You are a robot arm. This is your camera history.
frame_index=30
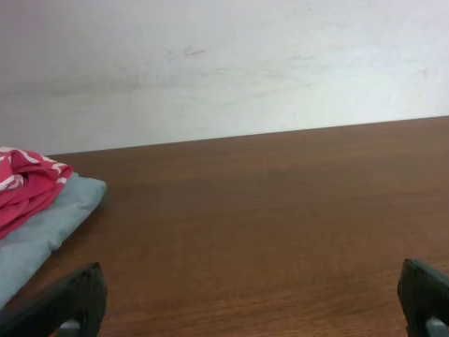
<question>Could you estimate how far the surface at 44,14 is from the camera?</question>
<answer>532 mm.</answer>
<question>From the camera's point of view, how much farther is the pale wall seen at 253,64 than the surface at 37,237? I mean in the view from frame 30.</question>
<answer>215 mm.</answer>
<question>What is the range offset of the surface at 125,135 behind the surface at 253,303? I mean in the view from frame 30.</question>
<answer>350 mm.</answer>
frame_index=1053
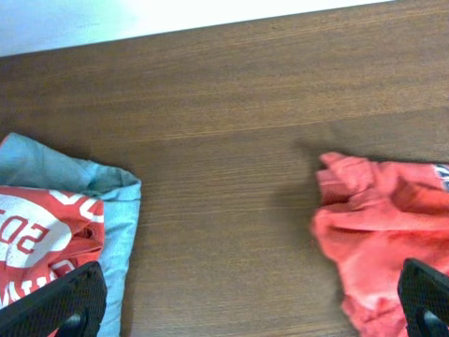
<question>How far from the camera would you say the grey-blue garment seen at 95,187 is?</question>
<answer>384 mm.</answer>
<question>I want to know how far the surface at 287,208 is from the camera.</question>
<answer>375 mm.</answer>
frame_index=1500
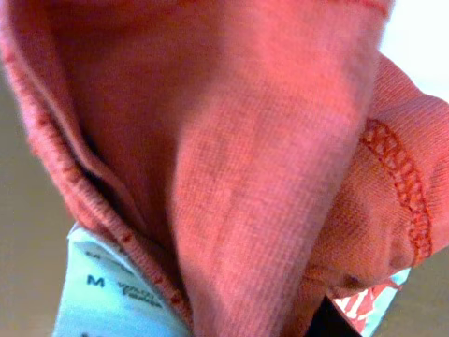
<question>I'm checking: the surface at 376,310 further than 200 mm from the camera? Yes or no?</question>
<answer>Yes.</answer>
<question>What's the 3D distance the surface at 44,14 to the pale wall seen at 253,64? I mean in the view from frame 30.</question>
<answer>359 mm.</answer>
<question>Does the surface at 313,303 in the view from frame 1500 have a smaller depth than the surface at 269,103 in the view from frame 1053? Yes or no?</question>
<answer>Yes.</answer>
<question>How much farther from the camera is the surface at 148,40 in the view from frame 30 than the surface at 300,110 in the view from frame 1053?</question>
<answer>164 mm.</answer>
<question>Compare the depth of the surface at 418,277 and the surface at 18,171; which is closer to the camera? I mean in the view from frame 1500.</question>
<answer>The surface at 418,277.</answer>
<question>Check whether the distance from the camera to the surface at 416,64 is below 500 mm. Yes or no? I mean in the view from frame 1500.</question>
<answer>Yes.</answer>
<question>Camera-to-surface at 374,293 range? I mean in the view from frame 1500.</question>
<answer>361 mm.</answer>
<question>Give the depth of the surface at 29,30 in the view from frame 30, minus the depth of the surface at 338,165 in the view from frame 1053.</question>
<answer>193 mm.</answer>
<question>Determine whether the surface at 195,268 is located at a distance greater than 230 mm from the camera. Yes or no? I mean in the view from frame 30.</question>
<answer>Yes.</answer>
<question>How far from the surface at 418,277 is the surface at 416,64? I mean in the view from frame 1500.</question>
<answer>296 mm.</answer>
